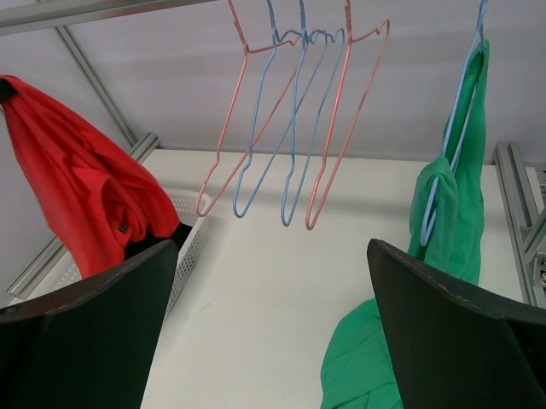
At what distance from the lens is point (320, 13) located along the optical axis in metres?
0.655

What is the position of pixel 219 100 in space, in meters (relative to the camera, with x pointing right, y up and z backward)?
(-0.149, 0.296, -0.910)

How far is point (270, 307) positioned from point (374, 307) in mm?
191

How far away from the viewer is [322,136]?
0.884m

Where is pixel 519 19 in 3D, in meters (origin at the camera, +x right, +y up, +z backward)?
(0.422, 0.327, -0.568)

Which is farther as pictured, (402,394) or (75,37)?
(75,37)

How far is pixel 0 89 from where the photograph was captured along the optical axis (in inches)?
16.46

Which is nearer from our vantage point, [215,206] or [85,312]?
[85,312]

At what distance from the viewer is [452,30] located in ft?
1.997

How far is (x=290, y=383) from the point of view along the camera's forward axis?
0.537 m

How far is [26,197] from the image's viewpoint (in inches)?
32.53

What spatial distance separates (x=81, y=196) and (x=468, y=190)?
0.592 m

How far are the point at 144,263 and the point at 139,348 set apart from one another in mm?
28

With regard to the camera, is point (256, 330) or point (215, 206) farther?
point (215, 206)

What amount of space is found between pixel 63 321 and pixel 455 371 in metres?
0.091

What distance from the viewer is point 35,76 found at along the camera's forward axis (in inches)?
33.05

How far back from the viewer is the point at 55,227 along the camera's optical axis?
0.485 meters
